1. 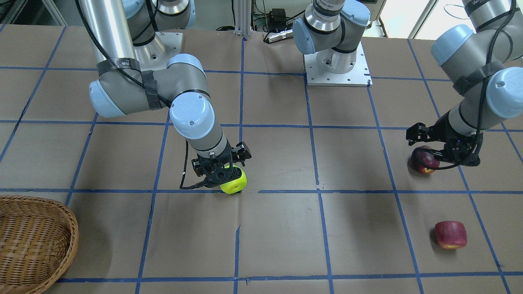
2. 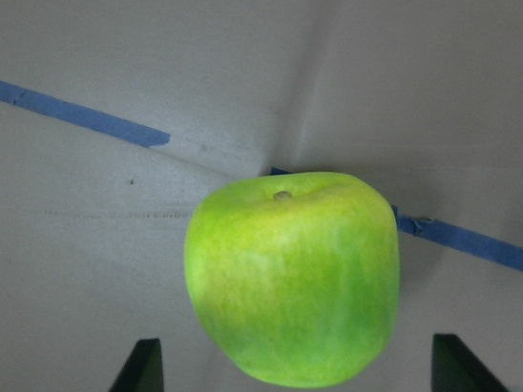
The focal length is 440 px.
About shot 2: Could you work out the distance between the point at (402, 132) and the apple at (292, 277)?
approx. 0.090 m
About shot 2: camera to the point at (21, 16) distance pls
approx. 0.214 m
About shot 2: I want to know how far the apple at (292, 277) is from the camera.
approx. 0.139 m
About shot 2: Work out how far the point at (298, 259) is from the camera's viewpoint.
approx. 0.139 m
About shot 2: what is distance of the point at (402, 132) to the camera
approx. 0.191 m
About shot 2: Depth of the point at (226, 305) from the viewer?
approx. 0.146 m
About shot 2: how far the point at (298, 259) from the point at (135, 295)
approx. 0.127 m
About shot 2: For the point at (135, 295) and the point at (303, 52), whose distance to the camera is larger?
the point at (135, 295)
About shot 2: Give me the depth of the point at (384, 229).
approx. 0.154 m
